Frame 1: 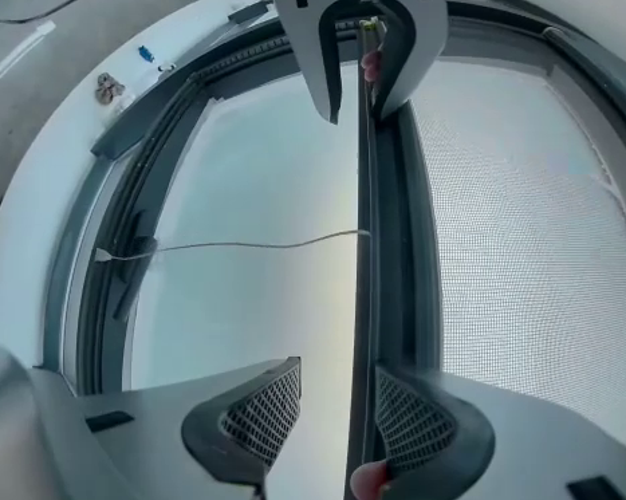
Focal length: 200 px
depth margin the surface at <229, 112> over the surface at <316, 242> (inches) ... 6.8
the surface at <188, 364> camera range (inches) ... 8.6
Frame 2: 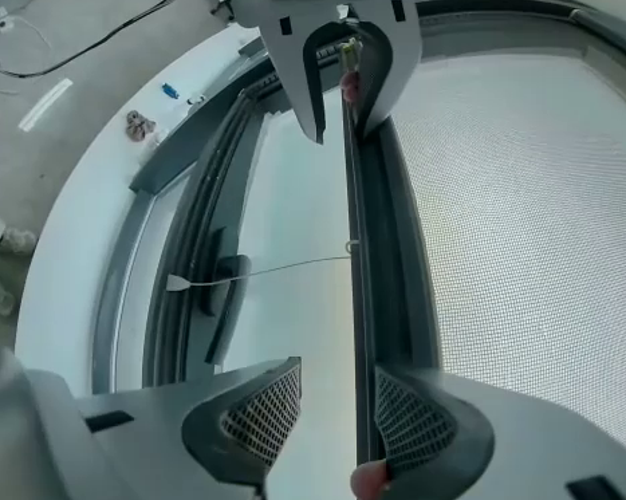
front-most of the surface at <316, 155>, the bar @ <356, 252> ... bar @ <356, 252>
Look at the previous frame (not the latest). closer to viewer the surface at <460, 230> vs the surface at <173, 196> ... surface at <460, 230>
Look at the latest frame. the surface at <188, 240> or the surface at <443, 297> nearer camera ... surface at <443, 297>
